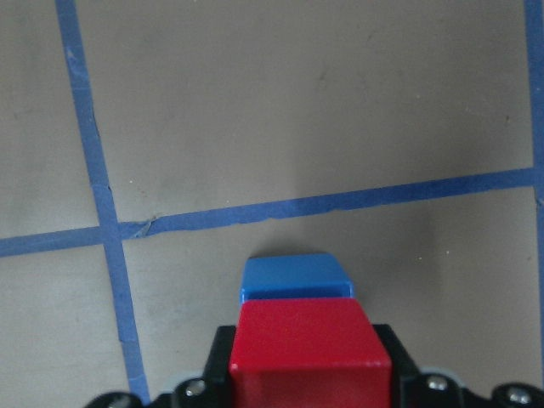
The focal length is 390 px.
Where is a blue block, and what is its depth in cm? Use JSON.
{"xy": [296, 276], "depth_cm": 18.3}
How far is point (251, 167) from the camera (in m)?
0.21
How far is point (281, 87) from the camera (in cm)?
20.6
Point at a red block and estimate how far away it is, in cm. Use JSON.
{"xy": [306, 348], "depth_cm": 12.3}
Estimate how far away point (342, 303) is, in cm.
15.2
